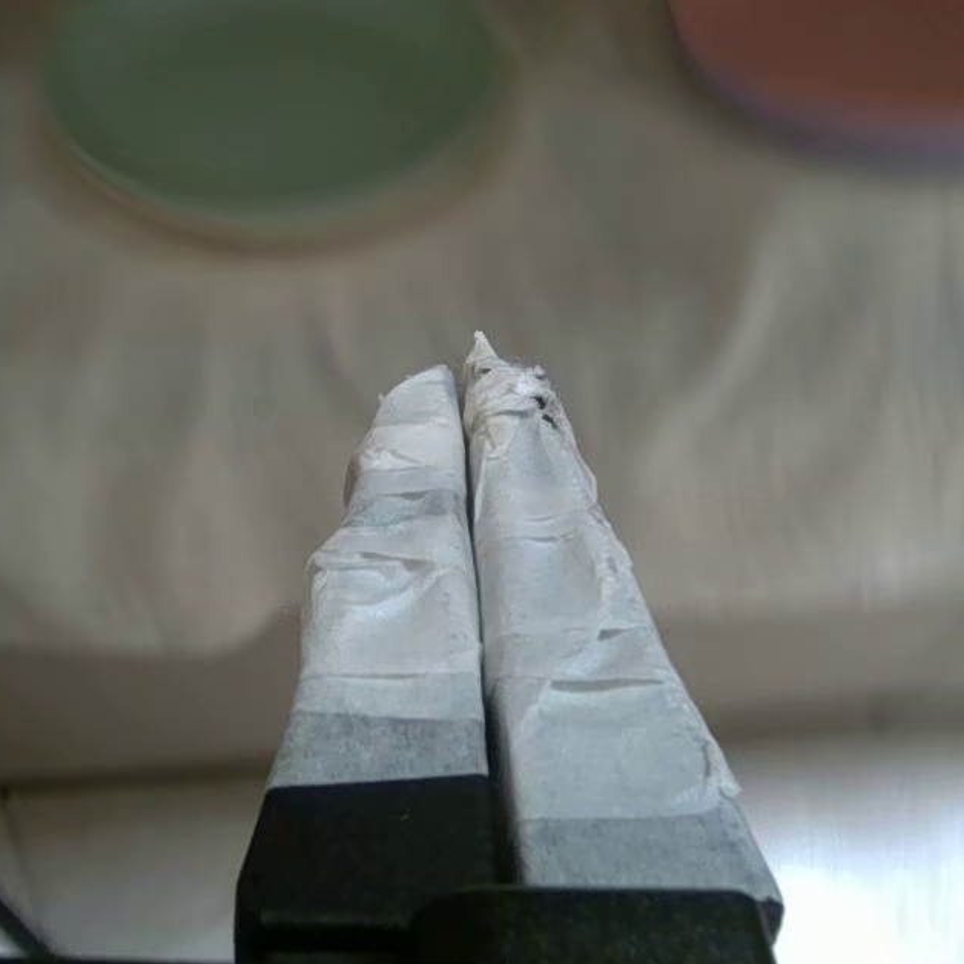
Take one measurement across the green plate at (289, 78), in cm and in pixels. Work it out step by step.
True size ≈ 18.8 cm
Endpoints: (48, 78), (496, 78)
Apparent size = 496 − 48 = 448 px
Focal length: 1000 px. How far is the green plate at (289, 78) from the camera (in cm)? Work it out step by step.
Depth = focal length × true size ÷ apparent size = 1000 × 18.8 ÷ 448 = 42.0 cm
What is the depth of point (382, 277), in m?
0.377
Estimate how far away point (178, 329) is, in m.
0.376
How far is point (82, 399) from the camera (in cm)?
38.3
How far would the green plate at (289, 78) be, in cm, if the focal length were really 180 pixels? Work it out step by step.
Depth = focal length × true size ÷ apparent size = 180 × 18.8 ÷ 448 = 7.6 cm
